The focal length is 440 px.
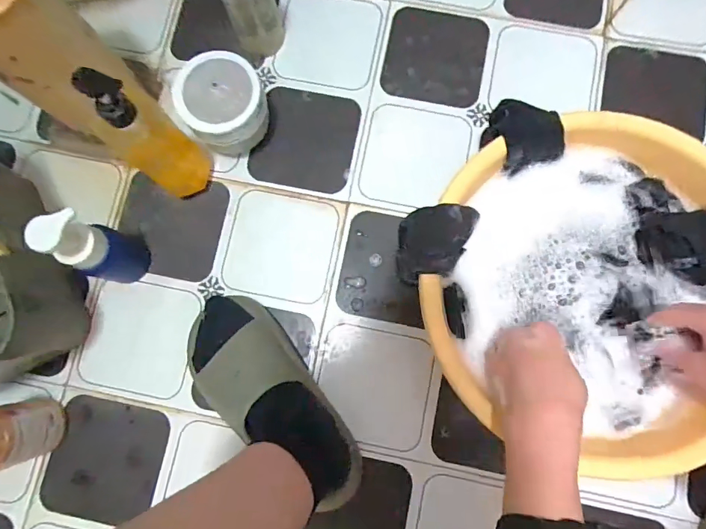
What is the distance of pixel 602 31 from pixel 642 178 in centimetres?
25.6

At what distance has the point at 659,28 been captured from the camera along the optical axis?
2.003 feet

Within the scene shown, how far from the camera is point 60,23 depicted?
43.3cm

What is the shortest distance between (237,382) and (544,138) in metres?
0.412

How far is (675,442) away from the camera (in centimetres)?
41.8

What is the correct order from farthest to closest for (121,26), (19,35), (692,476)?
(121,26)
(692,476)
(19,35)

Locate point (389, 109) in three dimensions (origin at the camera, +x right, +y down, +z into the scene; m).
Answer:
(0.049, -0.209, 0.593)

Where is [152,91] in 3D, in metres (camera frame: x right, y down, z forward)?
(-0.260, -0.224, 0.570)

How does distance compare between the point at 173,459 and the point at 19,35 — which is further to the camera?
the point at 173,459

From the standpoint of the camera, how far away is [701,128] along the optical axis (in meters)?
0.586

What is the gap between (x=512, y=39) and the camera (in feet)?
1.975

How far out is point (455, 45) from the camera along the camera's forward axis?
0.607 m

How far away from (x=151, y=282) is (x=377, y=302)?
28.9 cm

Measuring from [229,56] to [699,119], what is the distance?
61.2 centimetres

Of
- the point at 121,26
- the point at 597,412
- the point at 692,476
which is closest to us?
the point at 597,412

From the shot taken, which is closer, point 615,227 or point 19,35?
point 19,35

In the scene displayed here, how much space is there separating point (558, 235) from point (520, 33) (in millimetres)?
307

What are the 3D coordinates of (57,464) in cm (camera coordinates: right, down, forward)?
(-36.7, 24.8, 54.7)

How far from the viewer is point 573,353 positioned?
0.464 metres

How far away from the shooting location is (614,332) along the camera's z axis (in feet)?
1.524

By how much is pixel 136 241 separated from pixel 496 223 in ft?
1.404

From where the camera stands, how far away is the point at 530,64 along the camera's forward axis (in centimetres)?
59.8

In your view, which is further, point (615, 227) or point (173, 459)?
point (173, 459)
